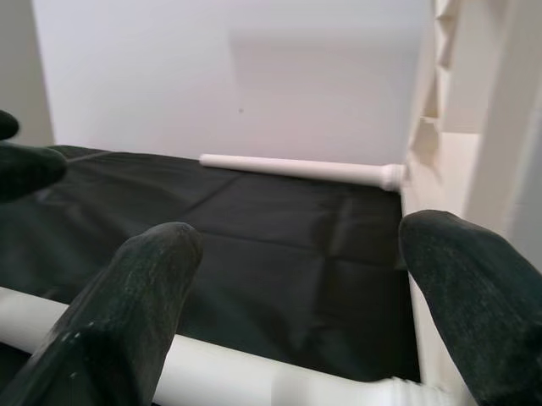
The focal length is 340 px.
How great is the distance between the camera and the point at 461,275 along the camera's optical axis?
70 mm

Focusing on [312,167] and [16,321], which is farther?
[312,167]

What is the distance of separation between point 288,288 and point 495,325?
28.6 cm

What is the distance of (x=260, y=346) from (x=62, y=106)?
848 millimetres

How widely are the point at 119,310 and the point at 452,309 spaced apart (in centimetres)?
6.7

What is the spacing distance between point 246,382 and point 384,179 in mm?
474

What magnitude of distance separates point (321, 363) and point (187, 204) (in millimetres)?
383

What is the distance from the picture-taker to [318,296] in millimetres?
332

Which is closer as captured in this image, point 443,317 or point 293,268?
point 443,317

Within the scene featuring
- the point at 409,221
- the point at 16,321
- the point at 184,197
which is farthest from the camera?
the point at 184,197

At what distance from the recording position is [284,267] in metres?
0.38

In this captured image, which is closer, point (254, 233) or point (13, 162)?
point (13, 162)

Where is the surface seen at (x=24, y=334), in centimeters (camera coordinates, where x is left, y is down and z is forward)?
(16.0, 8.9, 22.2)

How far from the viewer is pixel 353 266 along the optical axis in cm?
40.4

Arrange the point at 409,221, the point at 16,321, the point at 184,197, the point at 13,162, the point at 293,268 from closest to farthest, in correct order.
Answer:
the point at 409,221, the point at 13,162, the point at 16,321, the point at 293,268, the point at 184,197

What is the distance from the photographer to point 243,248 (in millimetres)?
419

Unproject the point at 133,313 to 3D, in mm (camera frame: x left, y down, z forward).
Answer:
(24, 20, 61)

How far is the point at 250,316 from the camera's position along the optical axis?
285 mm

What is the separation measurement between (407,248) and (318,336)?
0.20 metres

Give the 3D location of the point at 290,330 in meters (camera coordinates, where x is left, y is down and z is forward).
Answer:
(-0.015, 0.106, 0.275)

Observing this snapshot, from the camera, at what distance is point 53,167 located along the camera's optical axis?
182 mm

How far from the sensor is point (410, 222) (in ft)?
0.31

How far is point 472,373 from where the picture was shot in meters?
0.07
